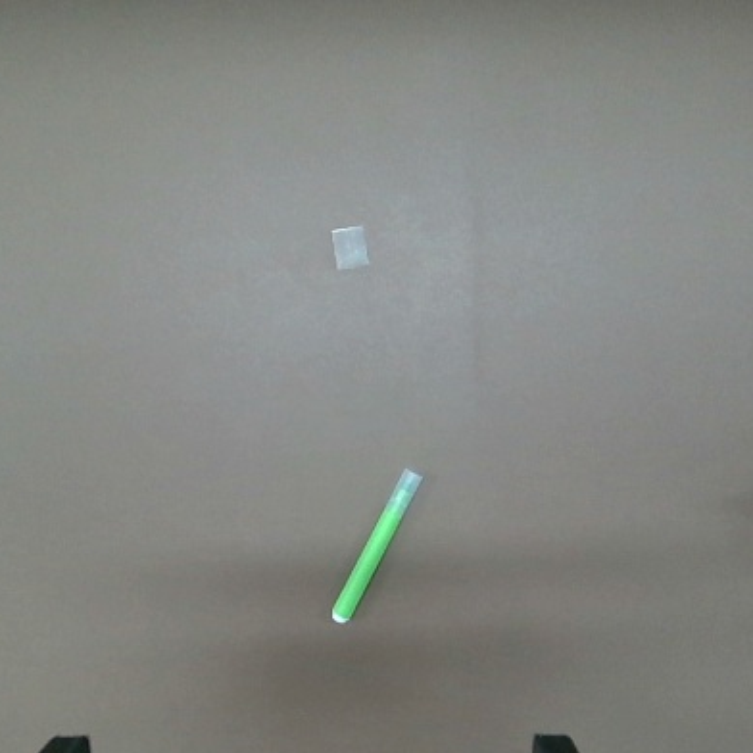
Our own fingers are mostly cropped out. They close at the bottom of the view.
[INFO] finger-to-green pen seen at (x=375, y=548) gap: 415 mm
